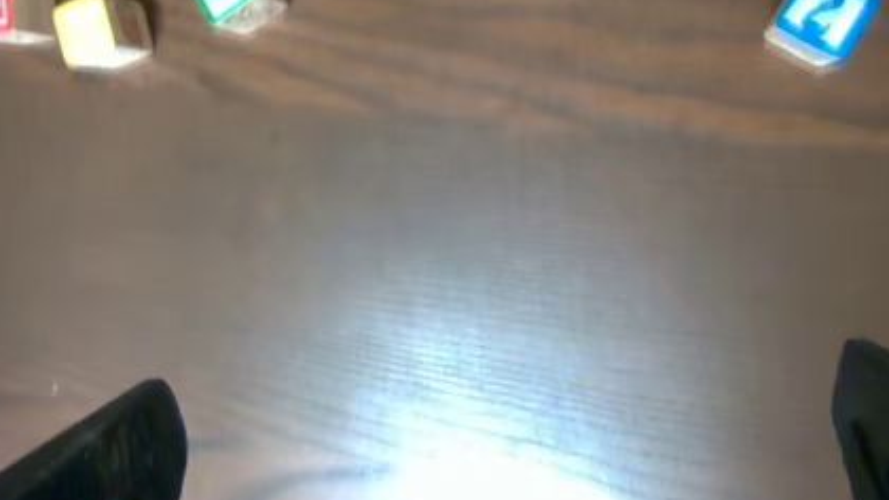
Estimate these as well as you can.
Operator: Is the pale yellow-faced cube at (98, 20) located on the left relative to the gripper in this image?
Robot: Yes
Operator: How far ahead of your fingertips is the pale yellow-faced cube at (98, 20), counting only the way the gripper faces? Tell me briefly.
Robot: About 26.5 centimeters along the axis.
